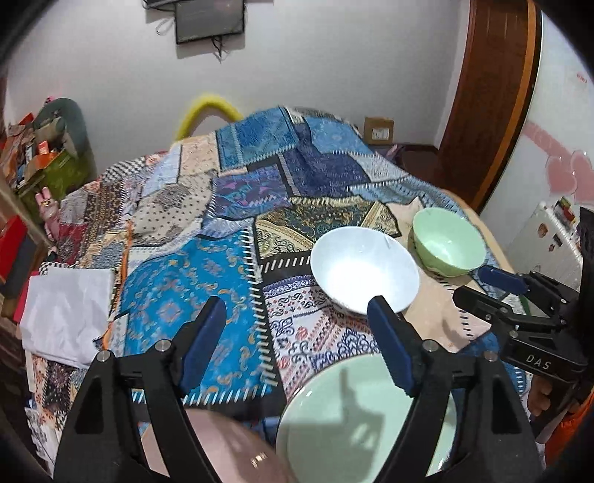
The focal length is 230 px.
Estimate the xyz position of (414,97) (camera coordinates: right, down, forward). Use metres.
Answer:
(0.981, -1.196, 1.462)

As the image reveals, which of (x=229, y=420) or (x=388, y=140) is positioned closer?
(x=229, y=420)

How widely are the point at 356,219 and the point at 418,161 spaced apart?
185.0cm

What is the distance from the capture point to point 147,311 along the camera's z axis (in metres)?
0.245

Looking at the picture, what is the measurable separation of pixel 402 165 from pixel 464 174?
2.445 ft

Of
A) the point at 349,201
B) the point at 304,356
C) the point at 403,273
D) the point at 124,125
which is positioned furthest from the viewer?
the point at 124,125

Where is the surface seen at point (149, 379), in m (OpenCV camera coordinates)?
(-0.051, 0.047, 0.055)

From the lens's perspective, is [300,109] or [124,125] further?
[124,125]

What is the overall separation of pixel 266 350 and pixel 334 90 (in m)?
1.591

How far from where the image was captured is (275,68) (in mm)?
1097

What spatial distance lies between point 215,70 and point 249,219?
3.944 ft

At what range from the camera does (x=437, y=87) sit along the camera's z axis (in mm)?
1404

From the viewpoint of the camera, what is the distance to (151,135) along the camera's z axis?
112.3 centimetres

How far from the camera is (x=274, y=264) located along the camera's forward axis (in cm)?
30.1

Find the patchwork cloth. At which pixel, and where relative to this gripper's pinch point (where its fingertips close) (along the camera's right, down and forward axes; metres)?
[178, 290], offset (-0.166, 0.035, 0.153)

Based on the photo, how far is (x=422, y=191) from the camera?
427 mm

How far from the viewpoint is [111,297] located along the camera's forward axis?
38.8cm

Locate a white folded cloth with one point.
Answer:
(67,308)

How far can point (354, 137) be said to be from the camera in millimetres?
688
